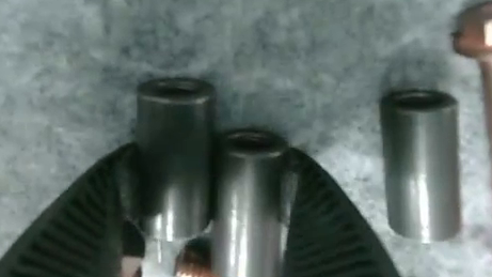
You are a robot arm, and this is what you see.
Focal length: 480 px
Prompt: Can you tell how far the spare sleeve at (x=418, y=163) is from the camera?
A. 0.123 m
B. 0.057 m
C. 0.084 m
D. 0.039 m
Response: A

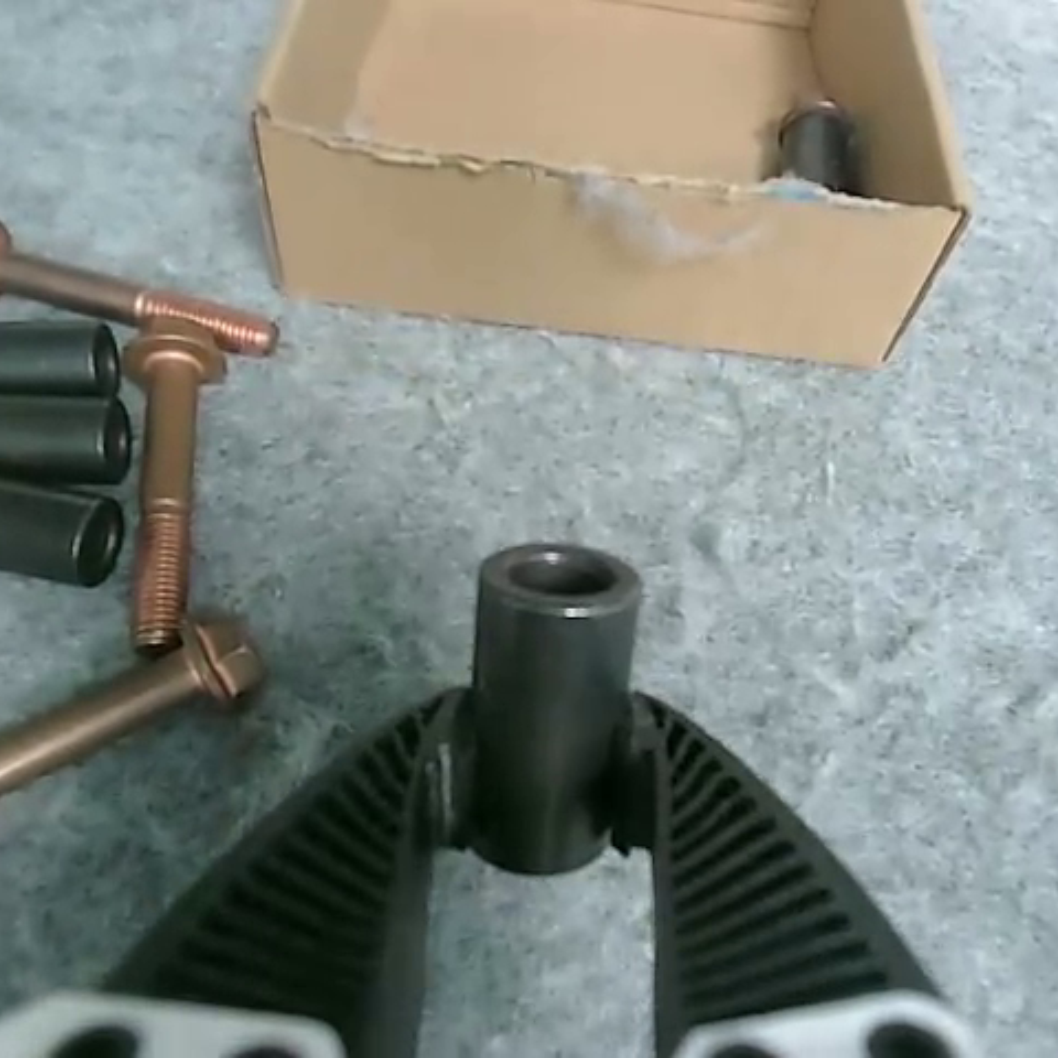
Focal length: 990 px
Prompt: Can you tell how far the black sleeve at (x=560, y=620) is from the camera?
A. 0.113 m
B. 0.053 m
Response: A

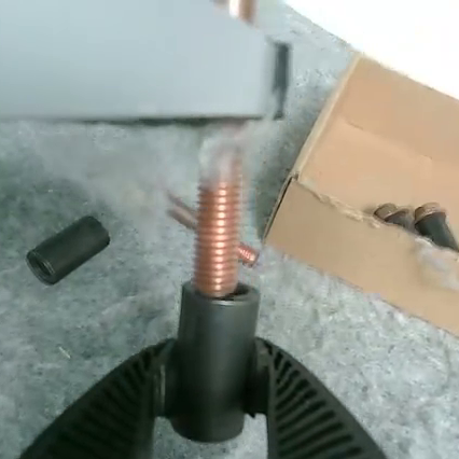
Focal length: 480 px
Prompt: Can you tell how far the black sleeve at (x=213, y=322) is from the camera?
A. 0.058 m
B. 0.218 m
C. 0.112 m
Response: C

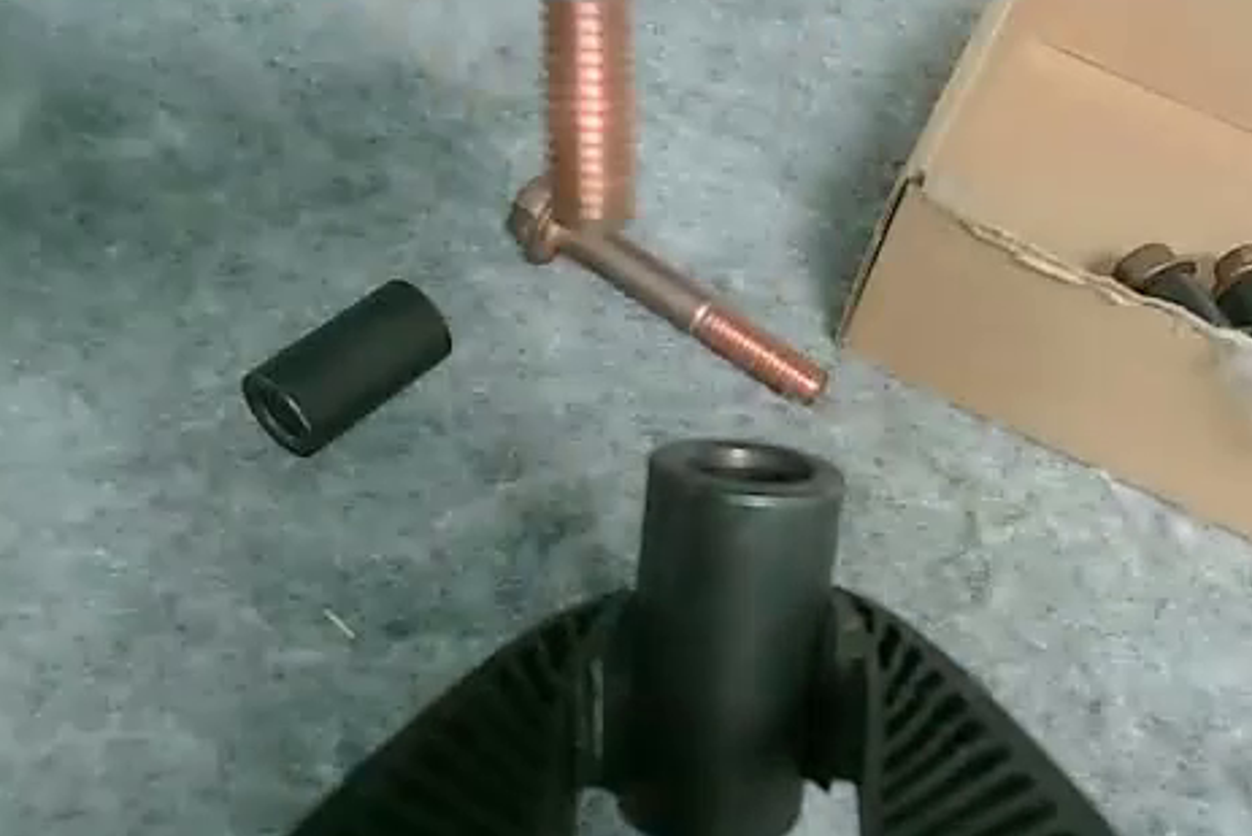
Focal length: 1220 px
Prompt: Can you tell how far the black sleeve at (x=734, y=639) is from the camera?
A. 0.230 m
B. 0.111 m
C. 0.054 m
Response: B

